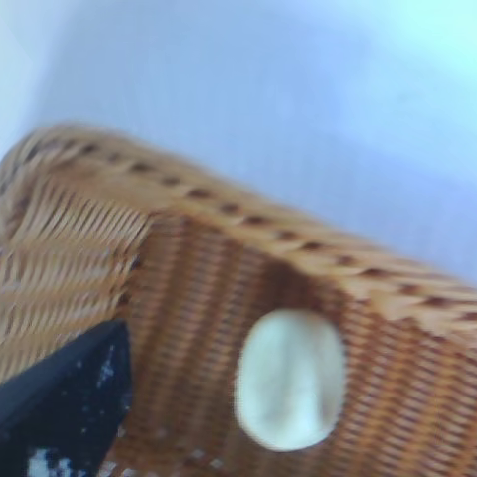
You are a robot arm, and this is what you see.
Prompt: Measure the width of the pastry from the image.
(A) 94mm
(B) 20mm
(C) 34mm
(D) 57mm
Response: (D)

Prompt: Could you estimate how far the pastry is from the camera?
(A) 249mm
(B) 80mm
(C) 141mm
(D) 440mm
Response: (A)

